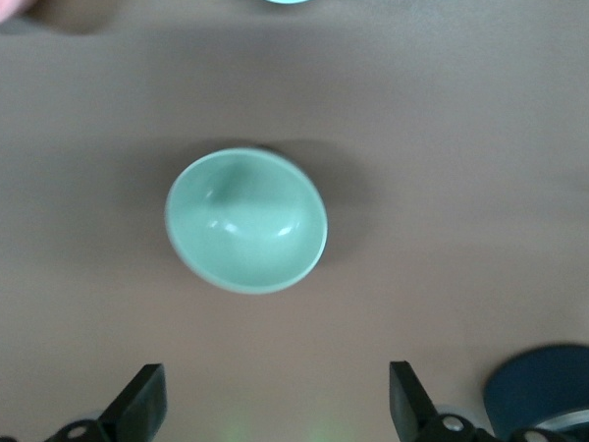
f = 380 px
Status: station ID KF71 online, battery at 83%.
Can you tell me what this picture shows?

It is a view from above of an empty mint-green bowl on a plain greyish surface, with two black gripper fingers at the bottom, a dark rounded object at the lower right and bits of other objects at the top edge.

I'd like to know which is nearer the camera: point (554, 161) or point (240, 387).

Going with point (554, 161).

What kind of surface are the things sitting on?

They are on a plain, smooth greyish-beige surface.

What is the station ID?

The station ID is KF71.

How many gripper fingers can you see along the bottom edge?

There are two black gripper fingers along the bottom edge.

